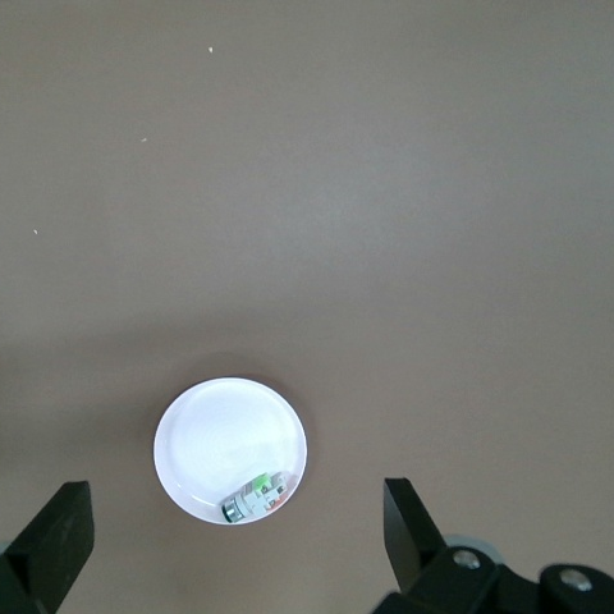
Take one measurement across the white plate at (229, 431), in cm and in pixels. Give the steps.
Real size ≈ 18.1 cm
Edges: (158, 476), (297, 419)
Size in pixels = √((297 − 158)² + (476 − 419)²) = 150 px
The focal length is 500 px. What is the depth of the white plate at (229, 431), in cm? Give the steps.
Depth = focal length × real size / size in pixels = 500 × 18.1 / 150 = 60.3 cm
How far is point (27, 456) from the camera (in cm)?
60.6
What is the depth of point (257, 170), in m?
0.582
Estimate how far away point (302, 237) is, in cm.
59.1
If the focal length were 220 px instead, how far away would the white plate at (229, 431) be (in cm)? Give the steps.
Depth = focal length × real size / size in pixels = 220 × 18.1 / 150 = 26.5 cm
